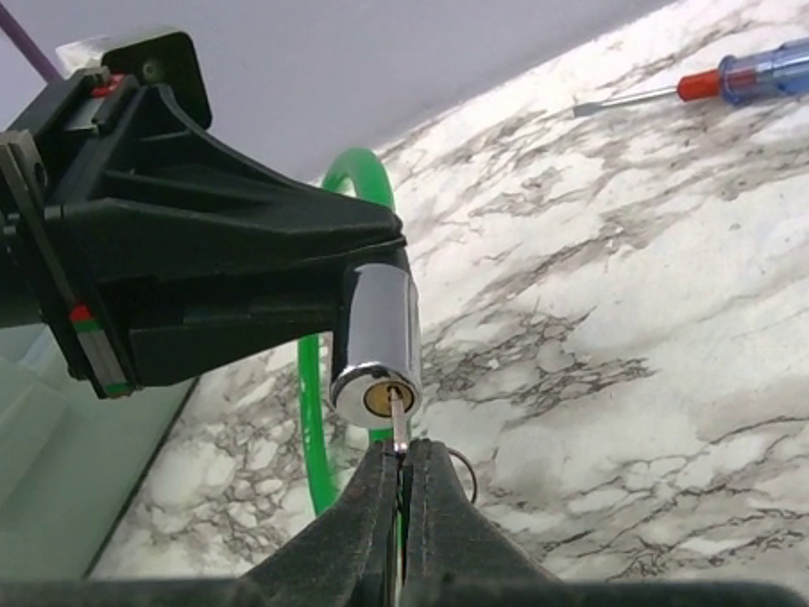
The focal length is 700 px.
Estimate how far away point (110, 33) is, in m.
0.668
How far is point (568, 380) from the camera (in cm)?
32.1
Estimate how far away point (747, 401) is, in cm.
25.7
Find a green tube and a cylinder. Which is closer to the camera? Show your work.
Green tube: pixel (367, 176), depth ≈ 23.4 cm
Cylinder: pixel (378, 328), depth ≈ 16.7 cm
Comparison: 16.7 < 23.4
Closer: cylinder
